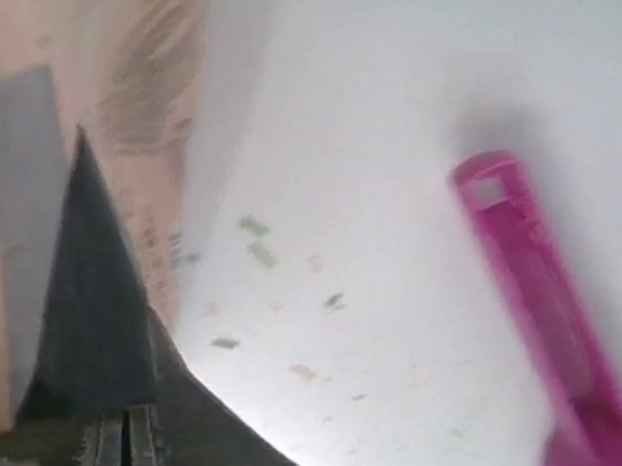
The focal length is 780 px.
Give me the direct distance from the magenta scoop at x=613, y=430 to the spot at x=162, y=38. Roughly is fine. Just about 22 centimetres.
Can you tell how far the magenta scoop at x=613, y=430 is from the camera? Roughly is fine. 31 centimetres.
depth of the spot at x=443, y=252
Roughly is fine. It's about 32 centimetres away.
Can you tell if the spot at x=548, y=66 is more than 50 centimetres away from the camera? No
